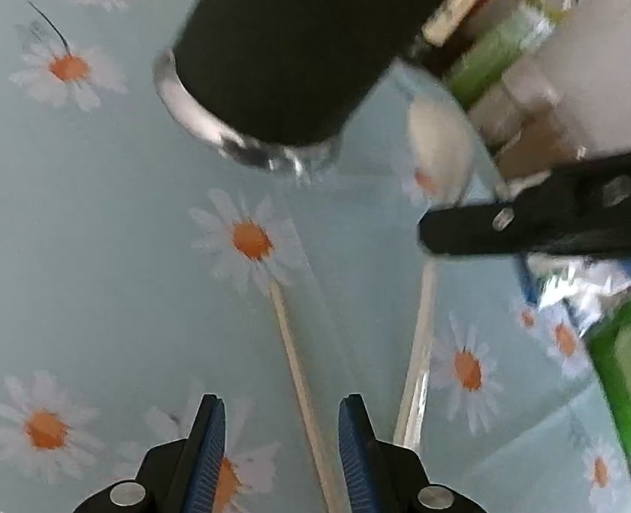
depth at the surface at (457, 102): 42.6 cm
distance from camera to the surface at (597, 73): 36.3 cm
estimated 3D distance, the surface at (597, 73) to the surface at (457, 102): 14.9 cm
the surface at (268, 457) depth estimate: 15.5 cm
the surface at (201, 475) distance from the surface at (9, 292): 10.1 cm
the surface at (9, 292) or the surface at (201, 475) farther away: The surface at (9, 292)
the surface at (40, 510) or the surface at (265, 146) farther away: The surface at (265, 146)
